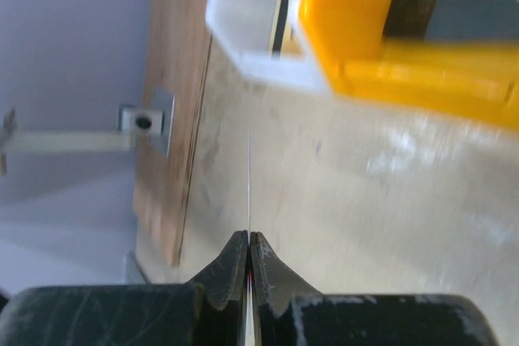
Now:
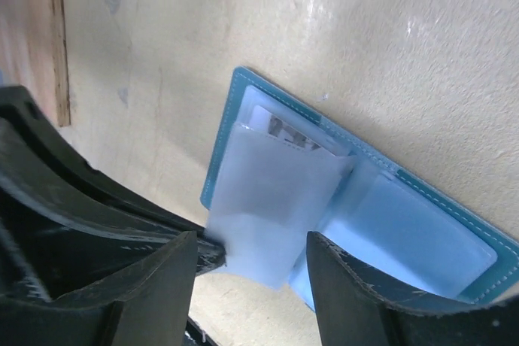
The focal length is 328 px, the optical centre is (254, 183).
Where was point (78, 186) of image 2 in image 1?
moved
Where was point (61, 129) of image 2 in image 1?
[171, 267]
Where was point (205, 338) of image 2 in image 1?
out of view
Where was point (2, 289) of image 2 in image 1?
out of view
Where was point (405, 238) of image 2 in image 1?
out of view
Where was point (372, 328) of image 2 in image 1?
on the gripper
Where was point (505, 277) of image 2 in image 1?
out of view
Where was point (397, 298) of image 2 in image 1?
on the gripper
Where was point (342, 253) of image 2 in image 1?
on the gripper
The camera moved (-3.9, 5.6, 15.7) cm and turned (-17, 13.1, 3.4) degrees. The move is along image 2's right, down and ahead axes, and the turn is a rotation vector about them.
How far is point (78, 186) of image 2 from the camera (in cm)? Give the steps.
Same point in image 1: it moved, so can't triangulate
Estimated depth ≈ 13.2 cm
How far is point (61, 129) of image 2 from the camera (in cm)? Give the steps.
Same point in image 1: (171, 267)
Lens distortion: small
Corrected for the turn = (171, 267) rotated by (17, -13.1, -3.4) degrees = (92, 178)
Parallax in y = 178 - 129 = 49 px
Pixels from centre = 178 - 183 = -5 px
Depth = (focal length * move down - pixels from centre * move ahead) / parallax = (328 * 5.6 - (-5) * 15.7) / 49 = (1836.8 - (-78.5)) / 49 = 1915.3 / 49 = 39.1 cm
